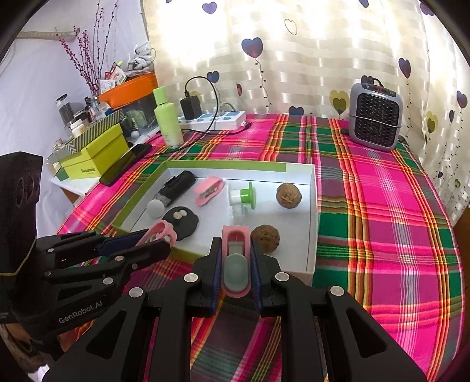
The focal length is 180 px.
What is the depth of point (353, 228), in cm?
17.7
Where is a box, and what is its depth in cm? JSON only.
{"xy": [100, 154], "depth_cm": 39.2}
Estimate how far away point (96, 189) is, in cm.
35.8
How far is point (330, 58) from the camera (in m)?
0.329
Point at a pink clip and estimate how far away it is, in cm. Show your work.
Pixel: (213, 184)
Opposite edges: (195, 199), (221, 178)
Apparent span = sqrt((221 - 195)^2 + (199 - 178)^2) = 33 px
True span: about 4.5 cm
Depth = focal length * true span / apparent span = 180 * 4.5 / 33 = 24.5 cm
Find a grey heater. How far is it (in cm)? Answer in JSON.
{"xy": [376, 109], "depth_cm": 23.2}
